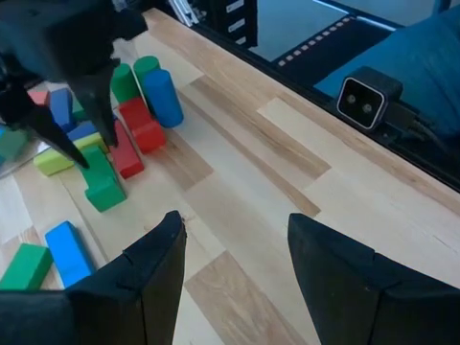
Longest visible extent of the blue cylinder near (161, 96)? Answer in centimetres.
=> About 6.4 centimetres
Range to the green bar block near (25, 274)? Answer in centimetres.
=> About 26.3 centimetres
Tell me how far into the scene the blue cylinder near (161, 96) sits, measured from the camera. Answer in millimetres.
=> About 329 millimetres
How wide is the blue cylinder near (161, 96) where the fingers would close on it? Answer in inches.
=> About 1.2 inches
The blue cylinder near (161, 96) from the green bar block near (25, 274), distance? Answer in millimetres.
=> About 210 millimetres
